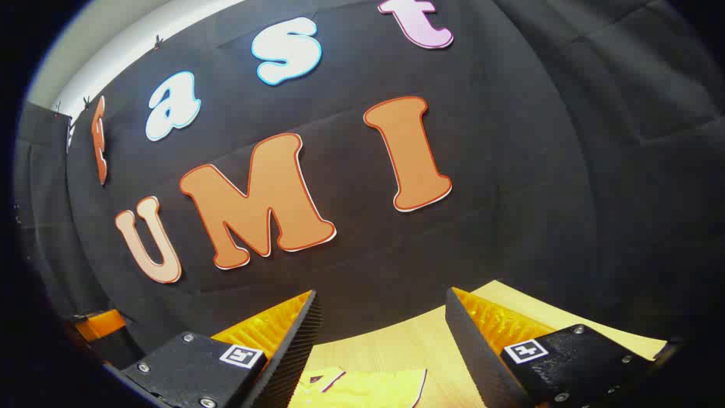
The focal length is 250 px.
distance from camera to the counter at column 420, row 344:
0.534 meters
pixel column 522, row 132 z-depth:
0.606 meters
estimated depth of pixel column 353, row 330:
0.658 meters
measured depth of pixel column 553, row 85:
0.565 meters
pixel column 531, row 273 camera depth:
0.657 meters
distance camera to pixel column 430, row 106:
0.611 meters
